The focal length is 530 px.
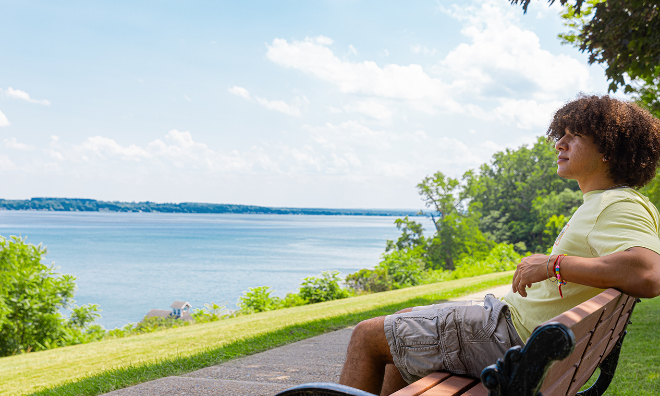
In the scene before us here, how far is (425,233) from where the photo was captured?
38.4 m

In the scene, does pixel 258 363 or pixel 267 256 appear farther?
pixel 267 256

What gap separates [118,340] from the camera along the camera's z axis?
35.4ft

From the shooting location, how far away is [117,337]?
14968mm

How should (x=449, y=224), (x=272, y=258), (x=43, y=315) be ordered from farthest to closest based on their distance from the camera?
(x=272, y=258) → (x=449, y=224) → (x=43, y=315)

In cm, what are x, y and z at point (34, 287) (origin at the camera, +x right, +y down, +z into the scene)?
(-802, 242, 1409)

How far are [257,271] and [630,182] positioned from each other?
5301cm

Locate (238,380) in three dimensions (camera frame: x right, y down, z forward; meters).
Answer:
(-0.80, 1.59, 4.52)

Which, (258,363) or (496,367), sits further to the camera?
(258,363)

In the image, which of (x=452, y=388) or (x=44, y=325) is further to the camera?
(x=44, y=325)

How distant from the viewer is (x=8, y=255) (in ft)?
45.5

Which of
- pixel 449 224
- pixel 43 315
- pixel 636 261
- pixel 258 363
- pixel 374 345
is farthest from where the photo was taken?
pixel 449 224

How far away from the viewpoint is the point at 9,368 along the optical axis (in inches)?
333

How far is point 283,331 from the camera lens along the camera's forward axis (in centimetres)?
686

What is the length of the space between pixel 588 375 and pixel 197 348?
16.6 ft

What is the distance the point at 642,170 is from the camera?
222cm

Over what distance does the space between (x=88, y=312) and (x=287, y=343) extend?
11.1 metres

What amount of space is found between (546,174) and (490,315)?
6703 centimetres

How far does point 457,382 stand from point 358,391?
2.50 ft

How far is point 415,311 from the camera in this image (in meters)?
2.33

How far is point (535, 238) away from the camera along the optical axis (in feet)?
195

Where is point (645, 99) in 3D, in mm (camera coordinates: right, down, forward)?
(6115, -1894, 10363)

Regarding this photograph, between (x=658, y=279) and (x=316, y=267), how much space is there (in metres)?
55.8
